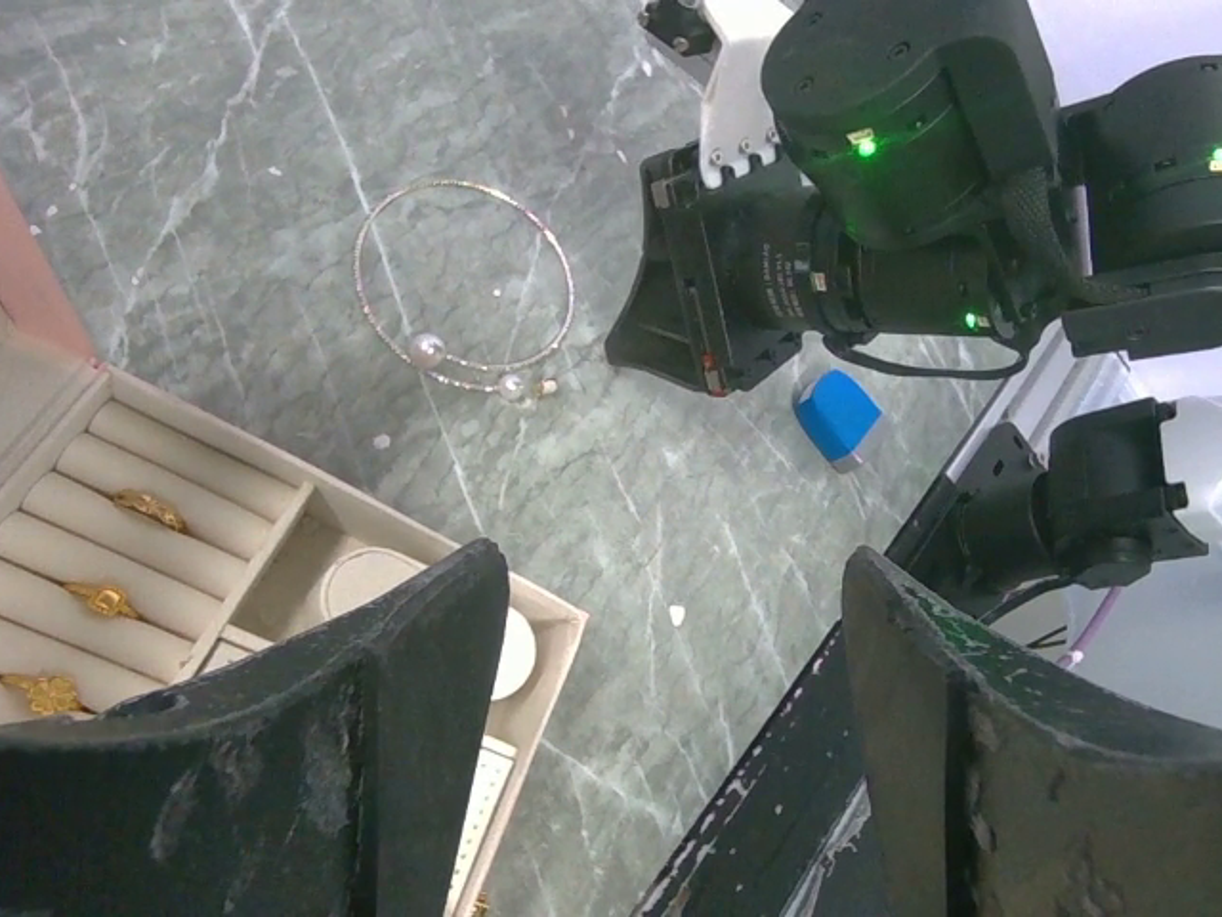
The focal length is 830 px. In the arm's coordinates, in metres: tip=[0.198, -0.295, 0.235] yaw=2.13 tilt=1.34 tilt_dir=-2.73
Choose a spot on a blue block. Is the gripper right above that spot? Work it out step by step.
Blue block: at (841, 411)
Going straight down, the gripper lands at: (384, 694)
Error right in the image ≈ 0.224 m
Error up in the image ≈ 0.176 m
Image right, in the arm's axes = (cos(yaw), sin(yaw)) = (cos(2.13), sin(2.13)) = (-0.531, 0.848)
Image up, in the arm's axes = (-sin(yaw), cos(yaw)) = (-0.848, -0.531)
Move = error right * image right + error up * image up = 0.224 * (-0.531, 0.848) + 0.176 * (-0.848, -0.531) = (-0.268, 0.096) m
Target = tip + move = (0.198, -0.295) + (-0.268, 0.096) = (-0.070, -0.199) m
Distance to move = sqrt((-0.268)^2 + 0.096^2) = 0.285 m
Lined up (within 0.02 m)? 0.285 >= 0.02, so no
